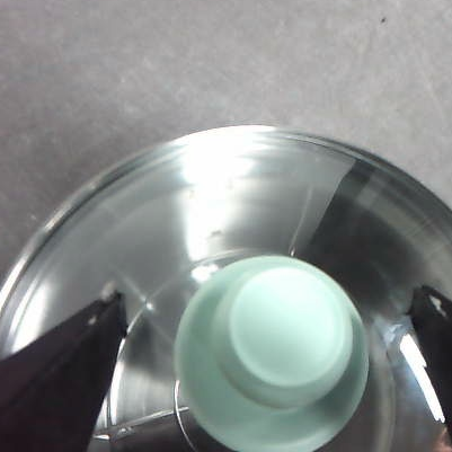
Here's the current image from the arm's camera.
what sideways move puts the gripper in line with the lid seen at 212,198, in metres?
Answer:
Left 0.022 metres
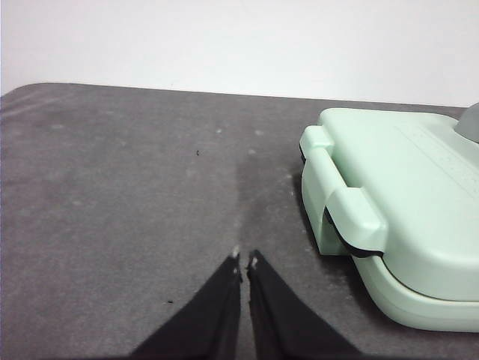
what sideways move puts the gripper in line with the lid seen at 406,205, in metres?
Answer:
Right 0.109 metres
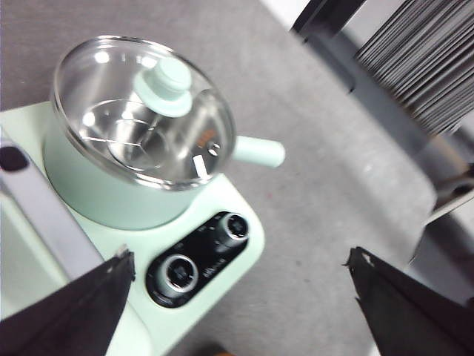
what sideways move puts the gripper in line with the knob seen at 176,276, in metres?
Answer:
Left 0.059 metres
